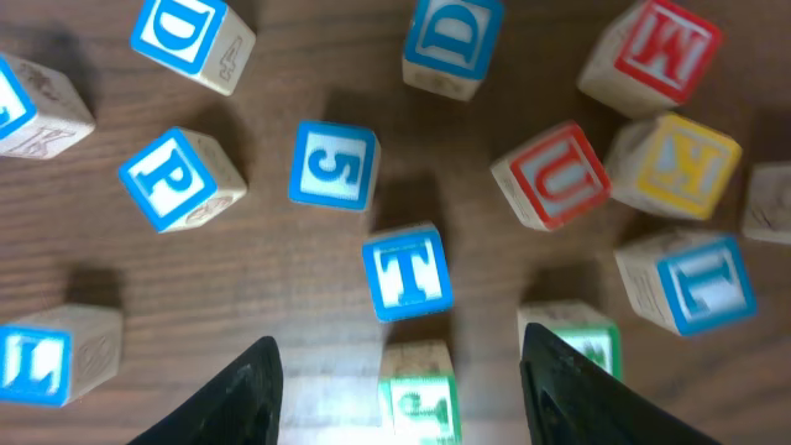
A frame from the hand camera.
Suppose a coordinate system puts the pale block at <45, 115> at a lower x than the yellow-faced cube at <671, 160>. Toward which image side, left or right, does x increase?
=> right
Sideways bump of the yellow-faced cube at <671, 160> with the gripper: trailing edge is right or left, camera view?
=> left
